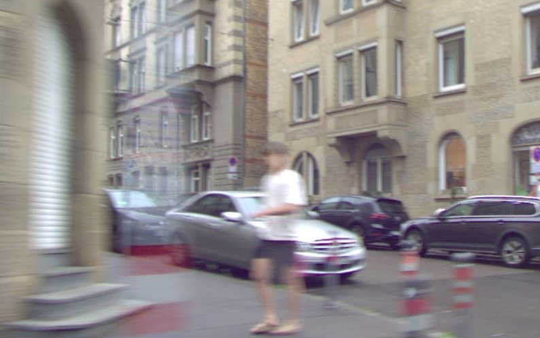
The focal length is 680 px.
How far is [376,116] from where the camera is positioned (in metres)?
23.3

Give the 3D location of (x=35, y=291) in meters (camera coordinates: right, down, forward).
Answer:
(-2.00, 1.02, 5.86)

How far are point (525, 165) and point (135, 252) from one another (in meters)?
12.6

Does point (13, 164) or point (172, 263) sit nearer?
point (13, 164)

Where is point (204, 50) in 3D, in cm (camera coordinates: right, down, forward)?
(-321, -563, 3407)

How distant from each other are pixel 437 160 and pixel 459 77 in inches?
111

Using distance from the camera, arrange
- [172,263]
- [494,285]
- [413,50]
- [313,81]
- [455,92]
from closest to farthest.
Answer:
[494,285], [172,263], [455,92], [413,50], [313,81]

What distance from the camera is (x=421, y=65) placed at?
22.8 m

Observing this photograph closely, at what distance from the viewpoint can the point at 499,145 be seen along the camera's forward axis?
2016cm

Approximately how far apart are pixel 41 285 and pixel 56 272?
46 centimetres

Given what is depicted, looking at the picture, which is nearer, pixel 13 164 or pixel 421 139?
pixel 13 164

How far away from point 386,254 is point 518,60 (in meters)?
8.08

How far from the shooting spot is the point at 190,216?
12474 mm

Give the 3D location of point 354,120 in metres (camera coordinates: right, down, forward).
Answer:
(3.04, -1.66, 24.19)

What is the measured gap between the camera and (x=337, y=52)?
25.2 meters

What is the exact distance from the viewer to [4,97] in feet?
18.9

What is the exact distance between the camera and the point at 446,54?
23.4m

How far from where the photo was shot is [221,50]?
3373cm

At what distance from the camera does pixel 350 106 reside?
79.7 ft

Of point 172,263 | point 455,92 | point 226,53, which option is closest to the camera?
point 172,263

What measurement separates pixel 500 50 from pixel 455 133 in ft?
9.60

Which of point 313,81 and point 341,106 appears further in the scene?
point 313,81

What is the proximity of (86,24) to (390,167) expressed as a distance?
60.4 ft
